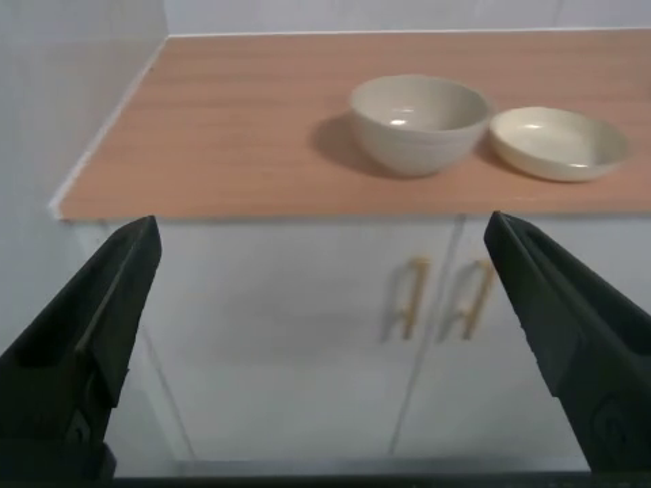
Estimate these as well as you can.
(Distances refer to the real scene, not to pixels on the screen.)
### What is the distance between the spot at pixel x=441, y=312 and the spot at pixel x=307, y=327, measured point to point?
Approx. 17.4 centimetres

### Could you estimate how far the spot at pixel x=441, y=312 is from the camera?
Approx. 57.2 centimetres

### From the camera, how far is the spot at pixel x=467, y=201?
Approx. 44.4 centimetres

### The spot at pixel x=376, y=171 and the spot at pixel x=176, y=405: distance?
Approx. 52.3 centimetres

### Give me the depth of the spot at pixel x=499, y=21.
Approx. 87.5 centimetres

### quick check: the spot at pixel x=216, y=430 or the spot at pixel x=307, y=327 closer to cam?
The spot at pixel x=307, y=327

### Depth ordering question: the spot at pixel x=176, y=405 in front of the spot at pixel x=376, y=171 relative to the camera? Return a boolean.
False

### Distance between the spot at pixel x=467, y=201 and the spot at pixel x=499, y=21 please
Approx. 61.4 centimetres

